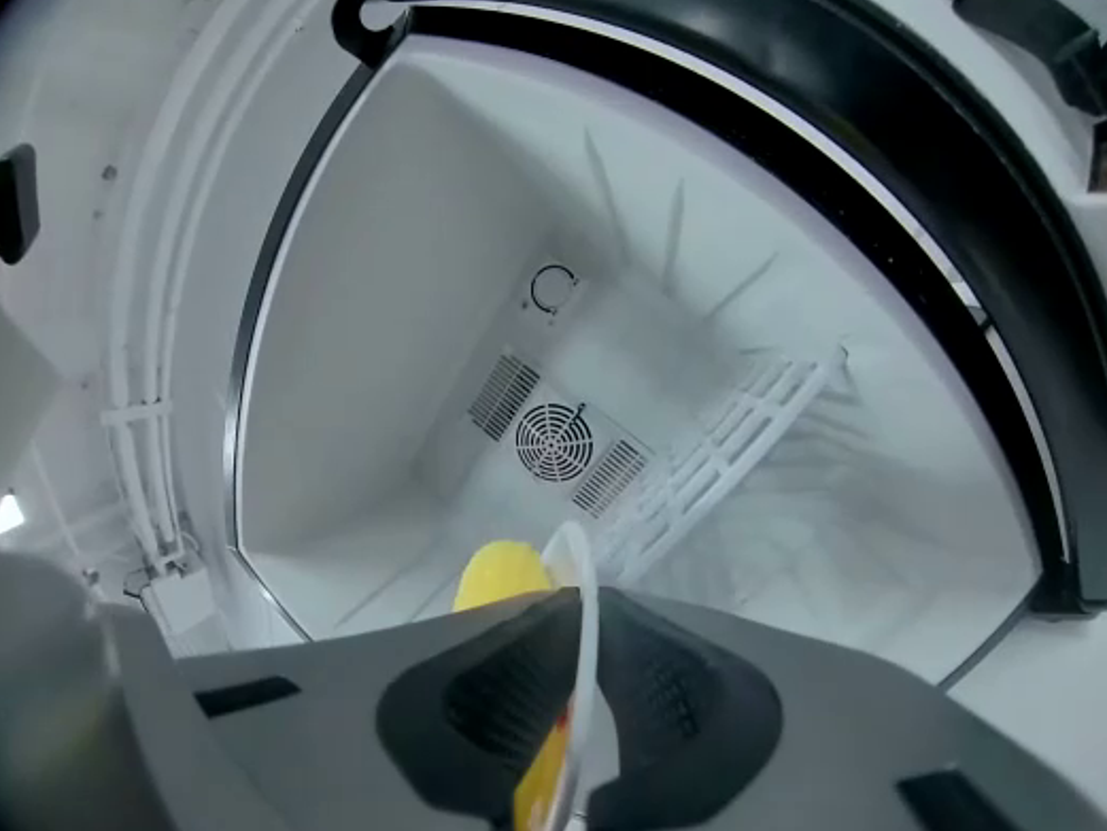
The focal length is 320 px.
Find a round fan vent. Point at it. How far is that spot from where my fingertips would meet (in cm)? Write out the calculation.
Where the fingertips would meet: at (572, 579), depth: about 10.7 cm
Round fan vent: at (551, 438), depth: about 32.4 cm
Forward = object depth - fingertip depth = 32.4 - 10.7 = 21.7 cm
Right of the fingertips: about -3.4 cm
Down from the fingertips: about -4.3 cm
Total distance = sqrt(forward^2 + right^2 + down^2) = sqrt(21.7^2 + (-3.4)^2 + (-4.3)^2) = 22.4 cm
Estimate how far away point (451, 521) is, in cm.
37.3
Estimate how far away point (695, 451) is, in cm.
19.9
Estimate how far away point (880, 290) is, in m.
0.073
